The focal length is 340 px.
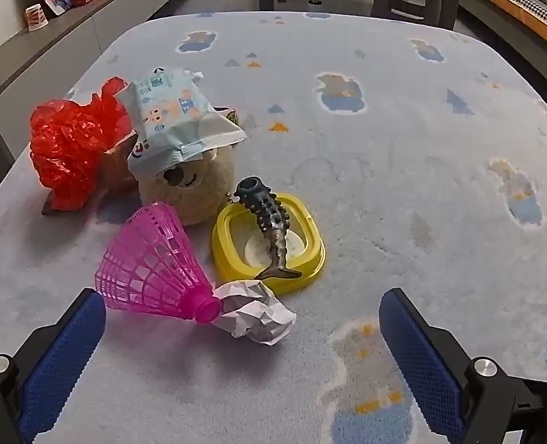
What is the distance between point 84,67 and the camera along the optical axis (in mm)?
858

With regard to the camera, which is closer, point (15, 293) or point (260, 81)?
point (15, 293)

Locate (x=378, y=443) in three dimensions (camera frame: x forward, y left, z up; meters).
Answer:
(0.149, -0.059, -0.119)

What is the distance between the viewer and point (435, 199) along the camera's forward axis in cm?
25.6

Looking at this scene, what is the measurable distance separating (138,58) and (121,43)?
0.094m

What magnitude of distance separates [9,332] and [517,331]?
13.82 inches

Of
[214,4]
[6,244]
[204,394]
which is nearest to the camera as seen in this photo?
[204,394]

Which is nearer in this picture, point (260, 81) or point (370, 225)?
point (370, 225)

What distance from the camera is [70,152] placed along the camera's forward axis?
20.5 cm

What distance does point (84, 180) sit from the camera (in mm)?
216

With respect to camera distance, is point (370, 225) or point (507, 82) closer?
point (370, 225)

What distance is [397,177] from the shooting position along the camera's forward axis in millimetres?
270

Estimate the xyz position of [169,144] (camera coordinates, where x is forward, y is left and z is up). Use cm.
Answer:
(19.1, 6.1, 4.6)

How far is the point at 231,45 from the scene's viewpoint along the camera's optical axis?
0.430 m

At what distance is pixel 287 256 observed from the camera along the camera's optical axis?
207 mm

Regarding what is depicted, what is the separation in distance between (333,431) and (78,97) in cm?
43.1

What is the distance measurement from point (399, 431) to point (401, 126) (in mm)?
271

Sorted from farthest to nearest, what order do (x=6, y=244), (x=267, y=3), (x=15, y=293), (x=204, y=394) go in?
1. (x=267, y=3)
2. (x=6, y=244)
3. (x=15, y=293)
4. (x=204, y=394)

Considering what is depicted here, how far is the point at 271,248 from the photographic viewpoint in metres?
0.197

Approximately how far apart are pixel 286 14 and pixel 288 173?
0.414 meters

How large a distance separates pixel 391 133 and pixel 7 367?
33.0 cm

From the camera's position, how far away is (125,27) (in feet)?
3.491

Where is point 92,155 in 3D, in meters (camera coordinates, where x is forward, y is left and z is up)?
(0.219, 0.131, 0.048)
